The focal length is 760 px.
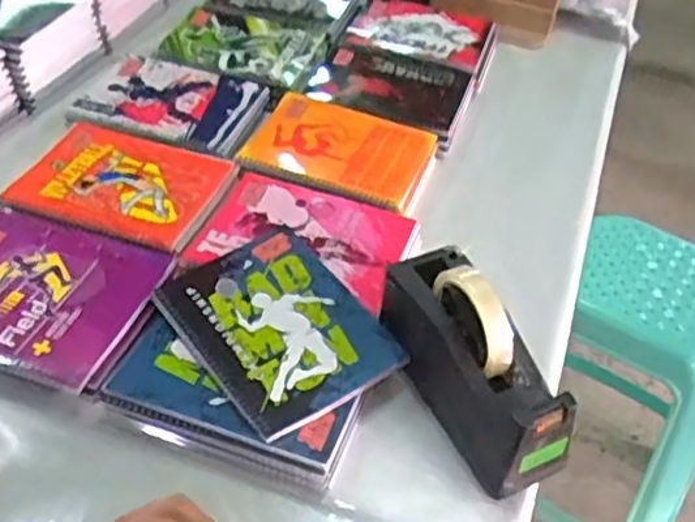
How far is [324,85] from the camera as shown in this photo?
919 mm

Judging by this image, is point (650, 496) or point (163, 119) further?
point (650, 496)

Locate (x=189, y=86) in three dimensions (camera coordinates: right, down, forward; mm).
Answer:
(-183, -203, 891)

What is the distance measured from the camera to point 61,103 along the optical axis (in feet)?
2.913

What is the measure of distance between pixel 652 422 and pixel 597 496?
0.214 m

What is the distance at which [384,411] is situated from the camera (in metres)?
0.630

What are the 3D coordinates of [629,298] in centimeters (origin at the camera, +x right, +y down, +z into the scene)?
(39.4, 5.2, 104.4)

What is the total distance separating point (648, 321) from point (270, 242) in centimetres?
59.4

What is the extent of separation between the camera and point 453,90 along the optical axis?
0.942m

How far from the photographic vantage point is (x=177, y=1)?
1.074 m

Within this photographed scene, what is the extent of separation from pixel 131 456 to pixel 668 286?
31.42 inches

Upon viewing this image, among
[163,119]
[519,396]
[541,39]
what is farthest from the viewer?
[541,39]

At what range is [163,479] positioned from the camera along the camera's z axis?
1.882ft

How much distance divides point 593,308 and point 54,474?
2.386ft

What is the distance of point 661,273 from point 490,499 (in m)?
0.641

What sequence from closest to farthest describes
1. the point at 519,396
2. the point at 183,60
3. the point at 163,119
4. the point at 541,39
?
1. the point at 519,396
2. the point at 163,119
3. the point at 183,60
4. the point at 541,39

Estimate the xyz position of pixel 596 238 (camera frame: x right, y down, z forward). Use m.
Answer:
(0.370, -0.034, 1.112)

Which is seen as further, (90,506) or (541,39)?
(541,39)

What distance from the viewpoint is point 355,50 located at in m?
0.974

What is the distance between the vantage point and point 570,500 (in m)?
1.359

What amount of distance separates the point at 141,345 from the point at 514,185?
1.840ft

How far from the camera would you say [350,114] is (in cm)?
86.0

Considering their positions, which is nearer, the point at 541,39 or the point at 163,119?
the point at 163,119
